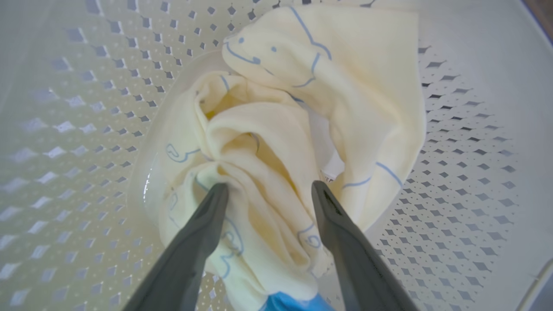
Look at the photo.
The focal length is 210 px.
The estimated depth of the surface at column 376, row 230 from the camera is 21.6 centimeters.
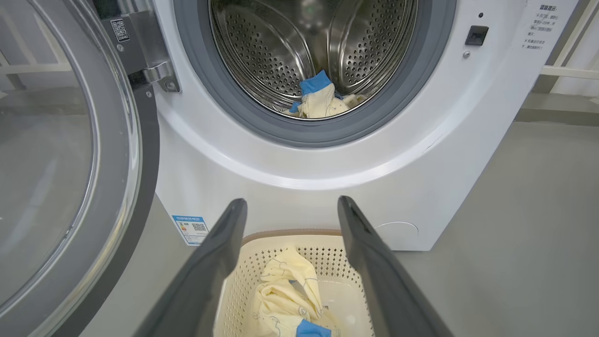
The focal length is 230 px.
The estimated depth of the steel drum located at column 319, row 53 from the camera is 60.2 centimeters.
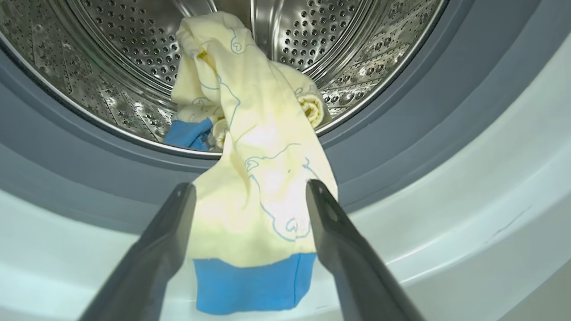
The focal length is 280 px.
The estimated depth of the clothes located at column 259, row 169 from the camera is 16.3 centimeters.
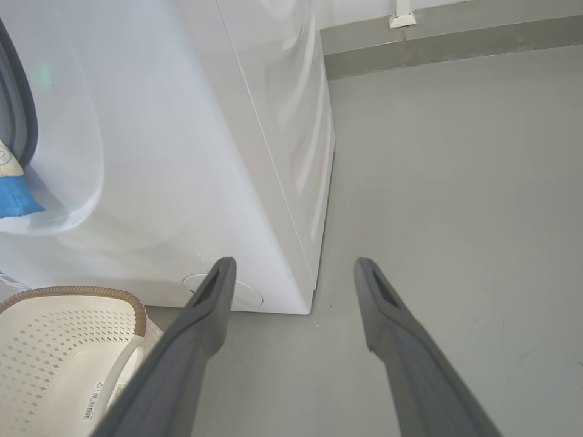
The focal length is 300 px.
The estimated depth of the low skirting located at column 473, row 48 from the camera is 70.5 centimeters.
